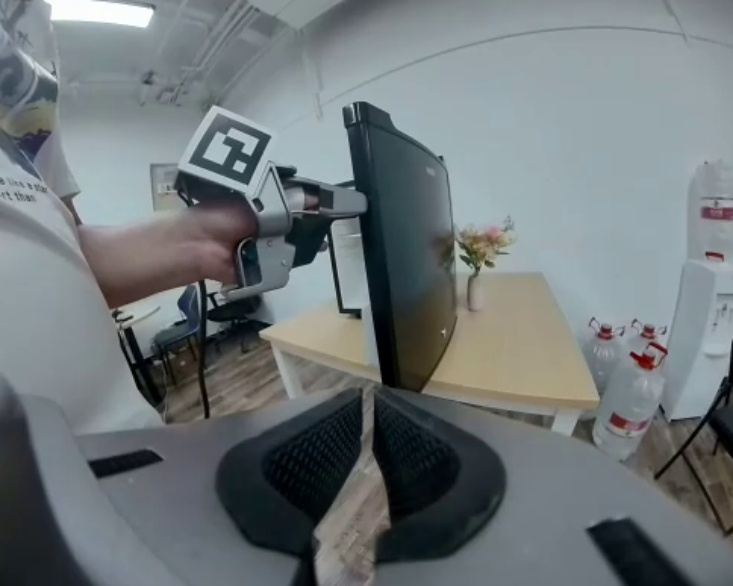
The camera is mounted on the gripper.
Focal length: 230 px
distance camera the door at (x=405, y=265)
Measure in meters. Maybe 0.336 meters.
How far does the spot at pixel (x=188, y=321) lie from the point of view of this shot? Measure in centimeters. Close to 194.6 centimeters.
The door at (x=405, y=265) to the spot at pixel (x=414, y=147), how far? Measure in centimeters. I'd say 22.0 centimeters.
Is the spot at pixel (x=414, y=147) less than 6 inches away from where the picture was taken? No
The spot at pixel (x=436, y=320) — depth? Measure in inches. The depth is 19.2 inches.
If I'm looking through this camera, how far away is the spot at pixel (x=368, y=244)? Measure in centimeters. The spot at pixel (x=368, y=244) sits about 28.6 centimeters away.
